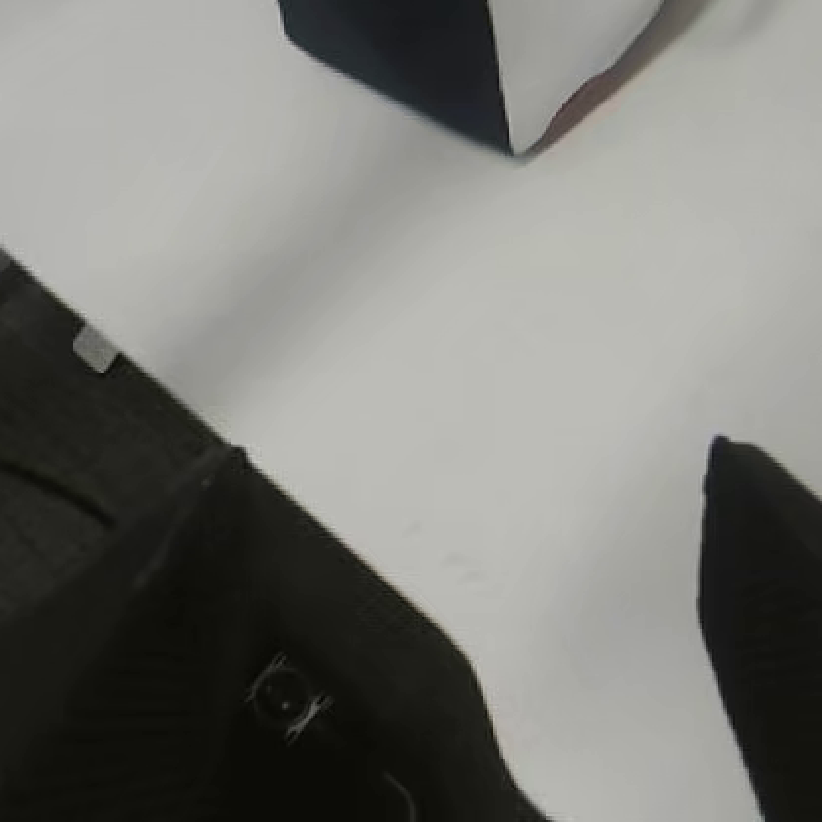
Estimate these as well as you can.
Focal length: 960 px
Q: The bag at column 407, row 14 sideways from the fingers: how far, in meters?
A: 0.024 left
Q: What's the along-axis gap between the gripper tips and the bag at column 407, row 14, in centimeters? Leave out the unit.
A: 32.5
